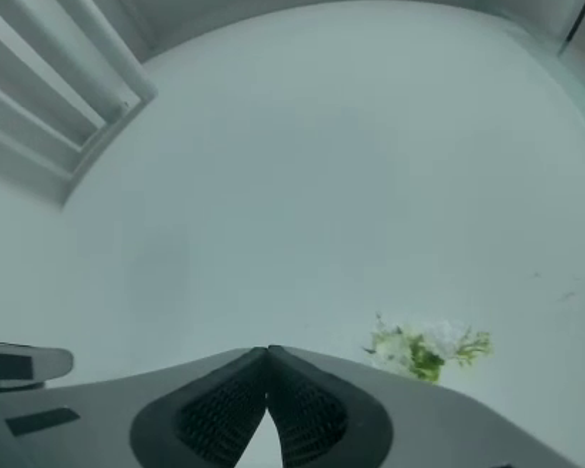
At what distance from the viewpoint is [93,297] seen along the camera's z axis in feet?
1.654

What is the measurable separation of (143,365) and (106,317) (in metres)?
0.201

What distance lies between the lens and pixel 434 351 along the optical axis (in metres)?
0.222

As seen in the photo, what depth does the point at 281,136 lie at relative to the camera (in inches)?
22.37

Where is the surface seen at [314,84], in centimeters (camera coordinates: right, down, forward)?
(7.9, -48.1, 62.3)

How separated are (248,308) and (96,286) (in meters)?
0.532

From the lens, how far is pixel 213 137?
2.003 ft

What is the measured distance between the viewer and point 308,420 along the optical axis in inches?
2.74

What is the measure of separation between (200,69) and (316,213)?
882 mm

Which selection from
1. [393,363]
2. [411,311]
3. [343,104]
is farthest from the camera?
[343,104]

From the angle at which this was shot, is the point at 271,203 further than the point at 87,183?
No

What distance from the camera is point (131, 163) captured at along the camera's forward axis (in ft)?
2.142

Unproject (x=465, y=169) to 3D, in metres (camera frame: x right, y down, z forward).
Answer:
(0.439, -0.164, 0.463)

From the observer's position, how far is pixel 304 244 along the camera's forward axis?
46.4cm

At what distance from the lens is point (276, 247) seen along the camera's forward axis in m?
0.471

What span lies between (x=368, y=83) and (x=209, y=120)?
53.1cm

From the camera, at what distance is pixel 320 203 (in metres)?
0.489

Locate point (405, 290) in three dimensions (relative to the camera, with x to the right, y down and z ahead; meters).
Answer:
(0.228, 0.111, 0.402)

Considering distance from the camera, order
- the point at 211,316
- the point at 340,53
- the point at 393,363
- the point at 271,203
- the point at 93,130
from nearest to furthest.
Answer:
the point at 393,363
the point at 211,316
the point at 271,203
the point at 340,53
the point at 93,130

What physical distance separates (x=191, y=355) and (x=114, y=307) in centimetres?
29.7

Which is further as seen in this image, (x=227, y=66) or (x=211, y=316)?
(x=227, y=66)

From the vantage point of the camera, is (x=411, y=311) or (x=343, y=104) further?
(x=343, y=104)

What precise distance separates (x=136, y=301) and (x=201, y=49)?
47.79 inches
